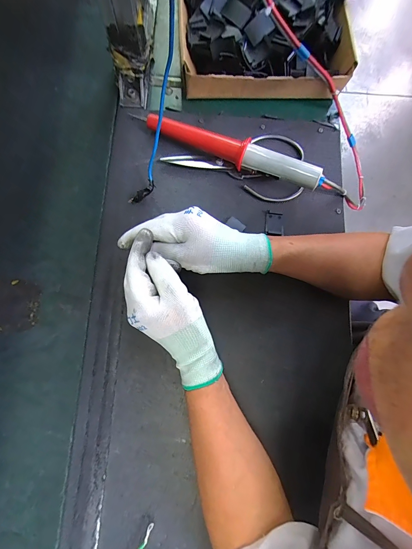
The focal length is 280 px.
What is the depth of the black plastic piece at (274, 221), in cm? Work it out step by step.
Edges: (273, 212), (273, 235)
Actual size: about 3.3 cm
Apparent size = 235 - 212 = 23 px
Depth = focal length * actual size / apparent size = 280 * 3.3 / 23 = 40.2 cm
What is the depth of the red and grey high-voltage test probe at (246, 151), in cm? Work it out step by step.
Edges: (147, 126), (322, 174)
Actual size: about 25.2 cm
Apparent size = sqrt((322 - 147)^2 + (174 - 126)^2) = 181 px
Depth = focal length * actual size / apparent size = 280 * 25.2 / 181 = 39.0 cm
